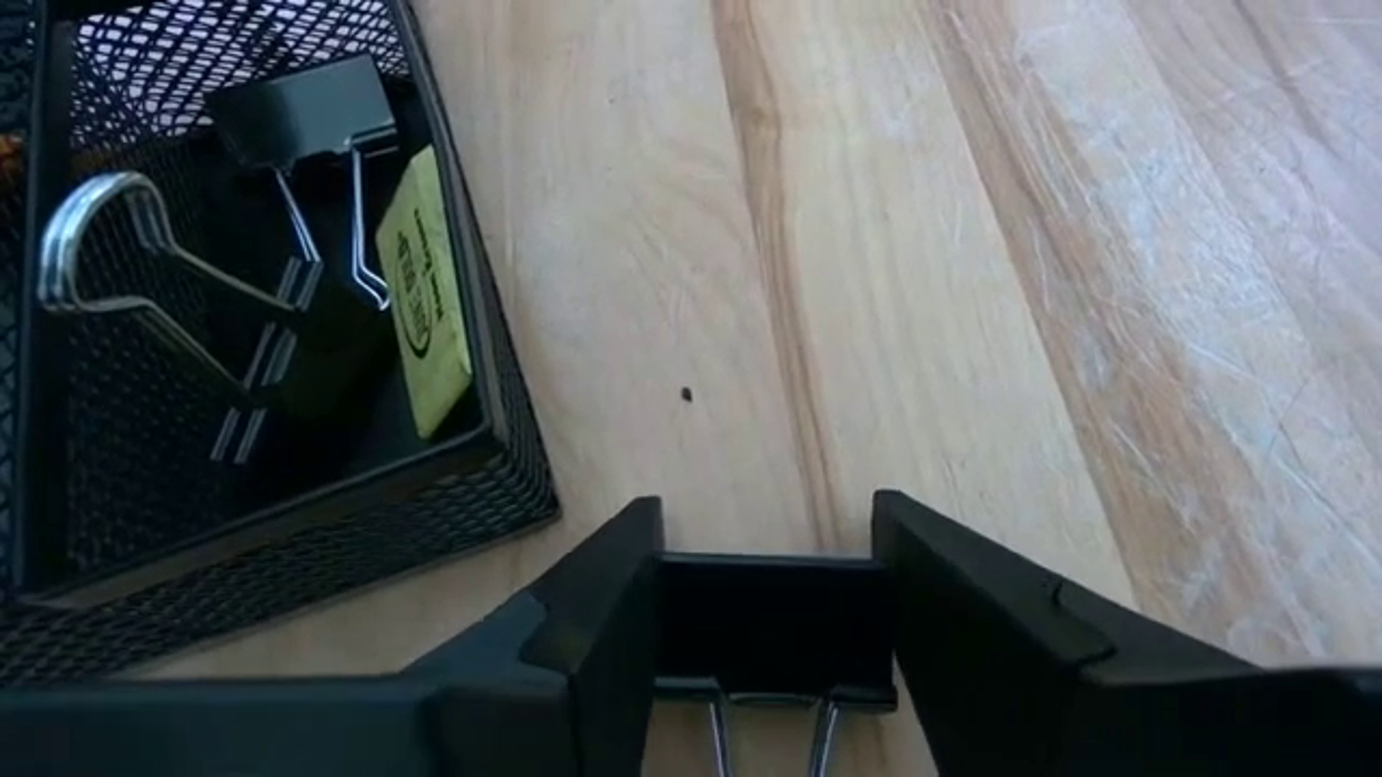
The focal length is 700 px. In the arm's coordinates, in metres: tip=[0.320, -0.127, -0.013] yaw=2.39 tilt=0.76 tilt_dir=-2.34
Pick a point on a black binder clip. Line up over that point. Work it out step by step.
Black binder clip: at (774, 633)
Where the gripper would land: (760, 519)
Offset right in the picture ≈ 0.001 m
Offset up in the picture ≈ -0.018 m
Picture right, in the arm's axes = (cos(yaw), sin(yaw)) = (cos(2.39), sin(2.39)) = (-0.731, 0.683)
Picture up, in the arm's axes = (-sin(yaw), cos(yaw)) = (-0.683, -0.731)
Move = offset right × picture right + offset up × picture up = 0.001 × (-0.731, 0.683) + (-0.018) × (-0.683, -0.731) = (0.012, 0.014) m
Target = tip + move = (0.320, -0.127) + (0.012, 0.014) = (0.332, -0.113) m
Length of the move = √(0.012² + 0.014²) = 0.018 m
Lined up before moving (within 0.02 m)? 0.018 < 0.02, so yes
